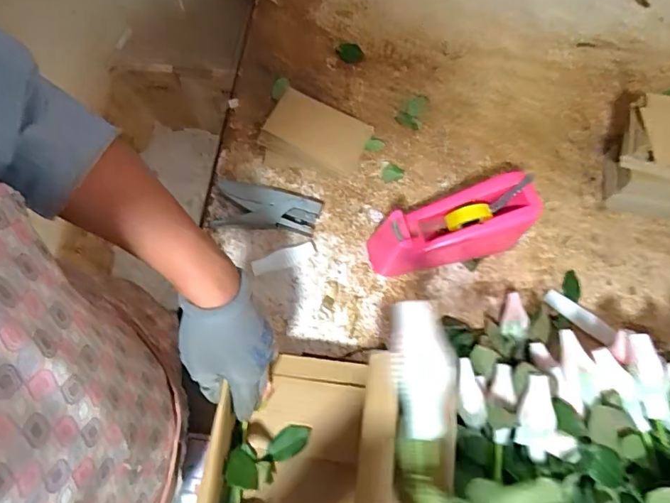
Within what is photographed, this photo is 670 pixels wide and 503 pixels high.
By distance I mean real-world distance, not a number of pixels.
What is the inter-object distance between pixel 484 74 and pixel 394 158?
0.20 metres

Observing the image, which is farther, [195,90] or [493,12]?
[195,90]

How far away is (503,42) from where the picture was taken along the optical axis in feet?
2.54

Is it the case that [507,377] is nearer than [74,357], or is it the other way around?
[74,357]

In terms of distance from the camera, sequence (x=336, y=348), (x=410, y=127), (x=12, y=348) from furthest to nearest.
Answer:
(x=410, y=127)
(x=336, y=348)
(x=12, y=348)

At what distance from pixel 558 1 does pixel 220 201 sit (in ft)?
2.08

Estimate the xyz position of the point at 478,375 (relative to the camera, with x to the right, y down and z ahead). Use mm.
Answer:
(170, 147, 590)

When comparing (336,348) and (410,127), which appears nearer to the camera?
(336,348)

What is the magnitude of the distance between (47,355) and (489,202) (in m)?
0.50

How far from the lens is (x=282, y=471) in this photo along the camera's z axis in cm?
52.0

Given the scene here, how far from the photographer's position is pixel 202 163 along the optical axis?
57.62 inches

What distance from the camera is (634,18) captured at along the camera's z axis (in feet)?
2.60

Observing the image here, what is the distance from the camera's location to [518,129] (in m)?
0.73

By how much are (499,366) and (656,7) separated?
67.1 centimetres

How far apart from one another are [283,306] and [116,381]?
1.036 feet

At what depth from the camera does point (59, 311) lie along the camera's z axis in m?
0.29

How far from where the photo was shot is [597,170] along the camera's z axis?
2.346 feet

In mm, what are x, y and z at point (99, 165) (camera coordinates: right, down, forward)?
(-180, -65, 355)

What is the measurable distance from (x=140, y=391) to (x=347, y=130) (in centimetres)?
44.3

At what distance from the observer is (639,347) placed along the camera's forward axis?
20.73 inches

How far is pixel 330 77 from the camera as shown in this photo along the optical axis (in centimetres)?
74.2

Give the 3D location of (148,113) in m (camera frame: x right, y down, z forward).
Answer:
(-0.547, -0.404, 1.363)

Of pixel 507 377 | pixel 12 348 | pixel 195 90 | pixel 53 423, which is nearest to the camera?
pixel 12 348
